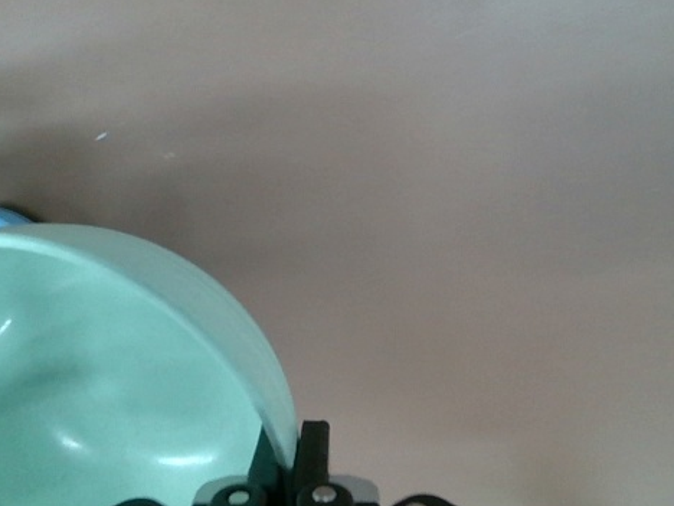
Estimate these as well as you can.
Prompt: The point at (419,176) further away than the point at (187,472)?
Response: yes

Prompt: how far away is the point at (641,300) from the point at (143,293)
Use a full sentence.
Response: The 3D distance between the point at (143,293) and the point at (641,300) comes to 458 mm.

Prompt: the point at (530,65) further than 300 mm from cam
Response: yes

Prompt: Can you estimate how far the point at (530,65) is from the point at (343,77)? Use a full sentence.
Response: Going straight from the point at (343,77) to the point at (530,65) covers 138 mm.

Prompt: dist the point at (419,176) to the point at (187,472)? Use a full sentence.
Response: Measured point to point, the point at (419,176) and the point at (187,472) are 317 mm apart.

Prompt: Is it the case that the point at (641,300) lies farther from the camera than the point at (143,293)?
Response: yes

